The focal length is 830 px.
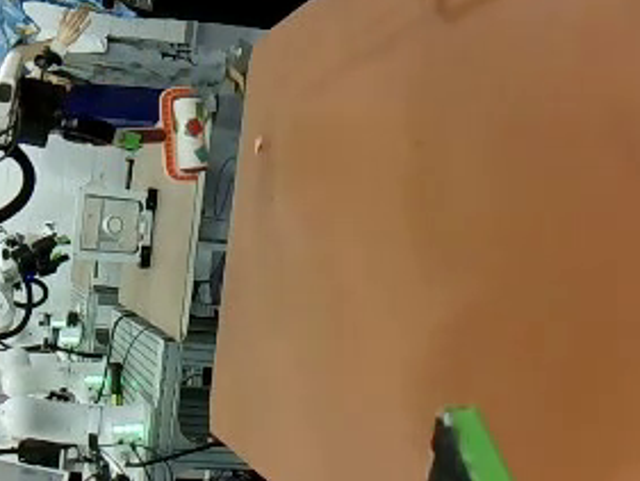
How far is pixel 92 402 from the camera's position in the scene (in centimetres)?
231.4

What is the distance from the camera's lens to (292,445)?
97.1 centimetres

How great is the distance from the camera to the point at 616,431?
18.23 inches

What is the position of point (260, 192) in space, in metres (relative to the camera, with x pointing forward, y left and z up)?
(1.210, 0.086, 0.070)

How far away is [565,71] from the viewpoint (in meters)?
0.558

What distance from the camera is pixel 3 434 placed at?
7.016ft

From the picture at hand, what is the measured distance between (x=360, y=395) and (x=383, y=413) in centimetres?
5.8

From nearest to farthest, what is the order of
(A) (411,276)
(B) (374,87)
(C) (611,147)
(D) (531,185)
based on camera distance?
(C) (611,147), (D) (531,185), (A) (411,276), (B) (374,87)

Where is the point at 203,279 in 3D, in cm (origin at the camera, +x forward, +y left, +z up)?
(199.7, 28.2, -9.5)

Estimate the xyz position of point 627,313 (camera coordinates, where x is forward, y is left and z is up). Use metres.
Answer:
(0.470, -0.185, -0.043)

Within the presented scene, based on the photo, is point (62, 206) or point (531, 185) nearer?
point (531, 185)

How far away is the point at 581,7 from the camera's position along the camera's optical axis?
54.5 centimetres

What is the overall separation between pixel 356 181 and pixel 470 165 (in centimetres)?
25.2

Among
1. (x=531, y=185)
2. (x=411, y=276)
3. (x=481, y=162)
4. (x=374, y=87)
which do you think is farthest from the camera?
(x=374, y=87)

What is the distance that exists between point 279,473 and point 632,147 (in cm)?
66.4

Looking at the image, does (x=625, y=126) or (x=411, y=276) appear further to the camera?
(x=411, y=276)

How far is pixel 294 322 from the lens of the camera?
1.023 m

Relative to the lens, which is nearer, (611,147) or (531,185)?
(611,147)

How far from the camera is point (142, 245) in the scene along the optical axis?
2.409 m

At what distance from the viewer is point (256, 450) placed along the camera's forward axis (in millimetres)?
1089

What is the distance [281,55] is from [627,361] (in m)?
0.837

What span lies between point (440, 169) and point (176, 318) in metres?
1.364

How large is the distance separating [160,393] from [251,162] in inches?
35.90
